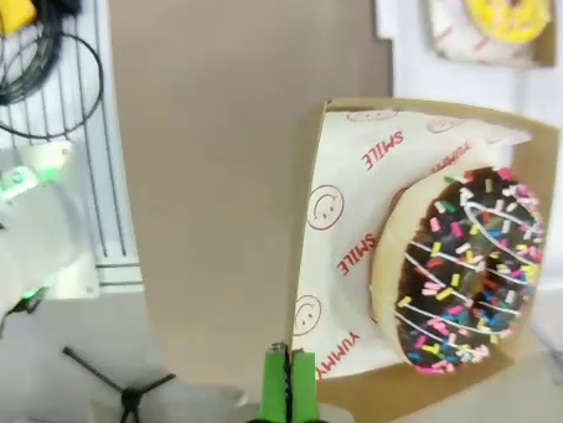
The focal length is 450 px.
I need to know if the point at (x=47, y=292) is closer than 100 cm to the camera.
Yes.

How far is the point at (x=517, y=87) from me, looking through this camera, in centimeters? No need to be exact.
About 42 cm.

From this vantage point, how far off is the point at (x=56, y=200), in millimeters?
About 566 mm.

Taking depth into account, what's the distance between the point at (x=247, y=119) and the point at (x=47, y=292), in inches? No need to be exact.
About 17 in.

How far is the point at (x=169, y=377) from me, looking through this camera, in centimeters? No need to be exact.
About 157 cm.

